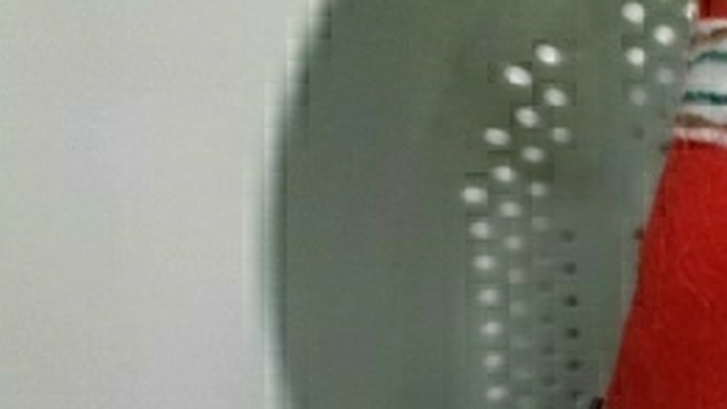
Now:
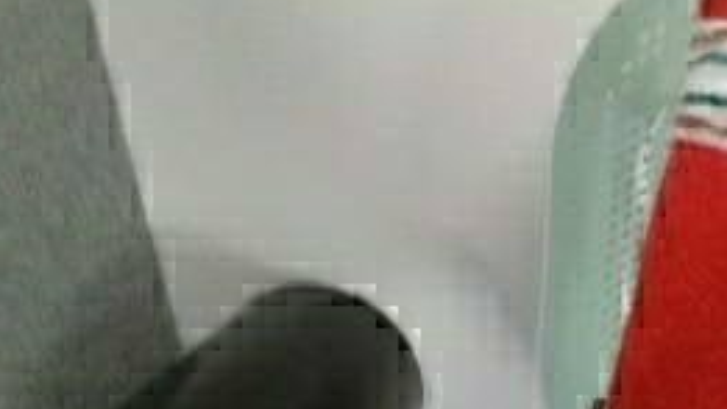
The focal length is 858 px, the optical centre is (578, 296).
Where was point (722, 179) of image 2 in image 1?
moved
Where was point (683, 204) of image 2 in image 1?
moved
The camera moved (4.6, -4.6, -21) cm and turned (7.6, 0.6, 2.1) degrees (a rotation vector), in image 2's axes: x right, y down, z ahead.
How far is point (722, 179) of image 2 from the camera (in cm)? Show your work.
Match in image 1: it moved, so can't triangulate
Estimated depth ≈ 15.0 cm
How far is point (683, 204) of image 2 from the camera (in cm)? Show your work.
Match in image 1: it moved, so can't triangulate
Estimated depth ≈ 15.1 cm
